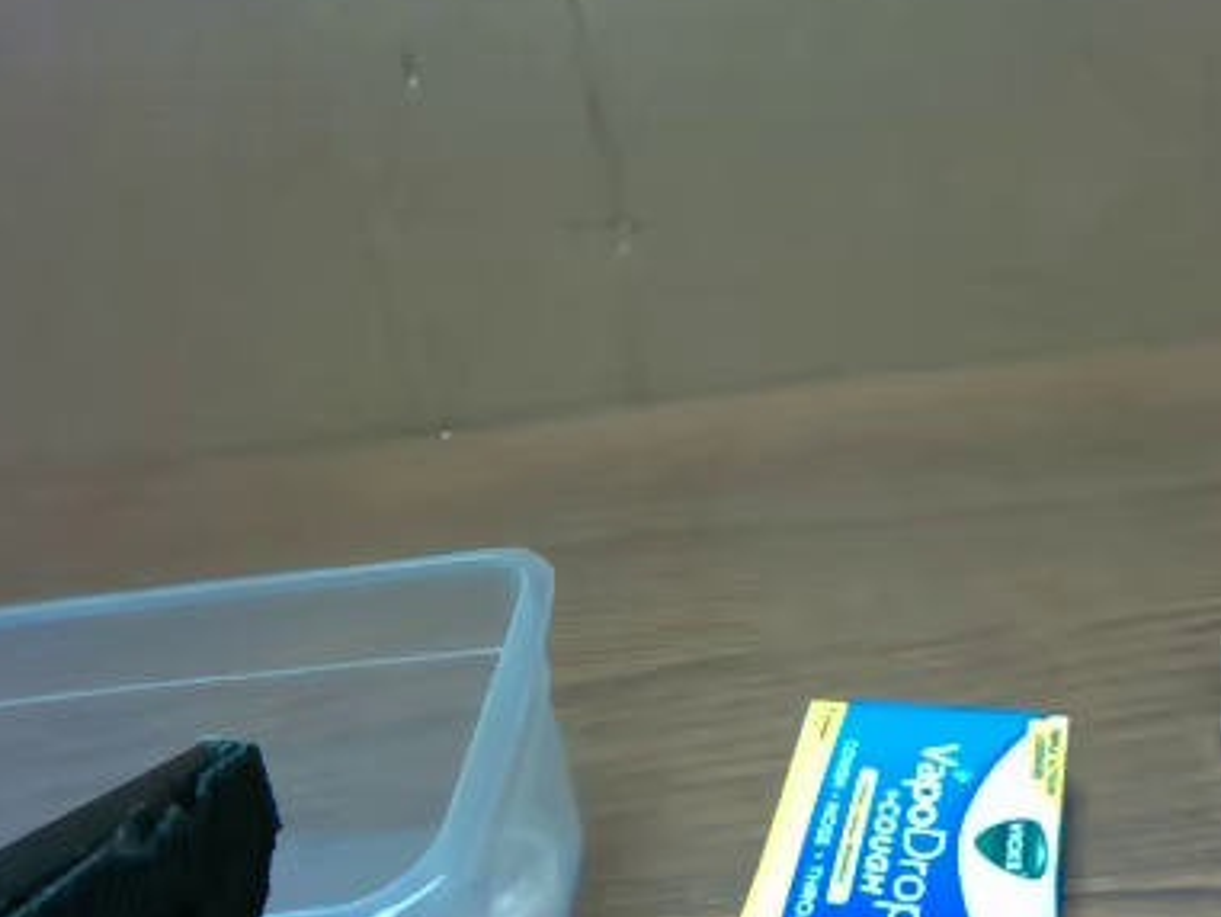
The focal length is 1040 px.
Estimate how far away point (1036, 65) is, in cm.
56.2
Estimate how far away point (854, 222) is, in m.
0.599
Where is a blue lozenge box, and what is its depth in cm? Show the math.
Pixel: (898, 912)
Edges: (764, 851), (1059, 865)
Size in pixels = √((1059 − 764)² + (865 − 851)²) = 295 px
Actual size ≈ 7.7 cm
Depth = focal length × actual size ÷ size in pixels = 1040 × 7.7 ÷ 295 = 27.1 cm
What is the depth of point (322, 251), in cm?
61.5
